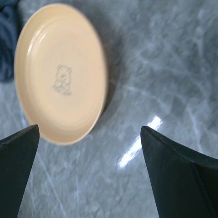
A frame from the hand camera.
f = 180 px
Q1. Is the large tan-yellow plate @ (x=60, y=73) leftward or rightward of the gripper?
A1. Left

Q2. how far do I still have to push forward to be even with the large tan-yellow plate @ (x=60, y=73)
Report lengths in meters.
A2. 0.14 m

